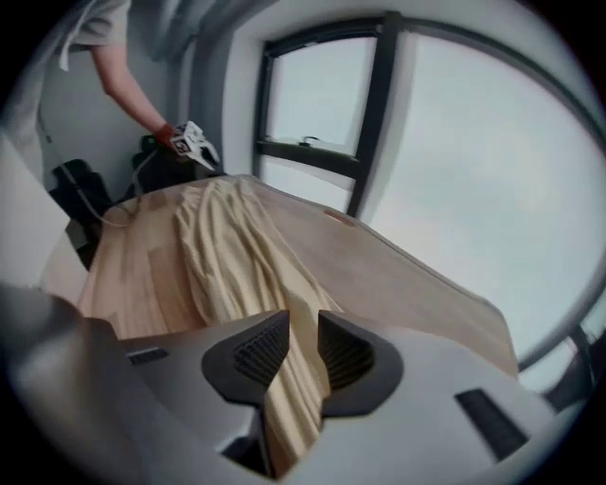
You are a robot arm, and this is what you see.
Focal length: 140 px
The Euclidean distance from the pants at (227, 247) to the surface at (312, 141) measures 88.8 cm.
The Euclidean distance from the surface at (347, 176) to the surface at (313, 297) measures 68.0 cm.
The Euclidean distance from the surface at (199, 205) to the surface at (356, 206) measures 69.8 cm.
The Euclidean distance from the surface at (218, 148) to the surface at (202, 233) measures 101.5 cm.
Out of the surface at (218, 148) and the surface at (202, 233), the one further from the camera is the surface at (218, 148).
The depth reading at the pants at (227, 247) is 28.2 cm.
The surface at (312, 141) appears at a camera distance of 82.6 cm.
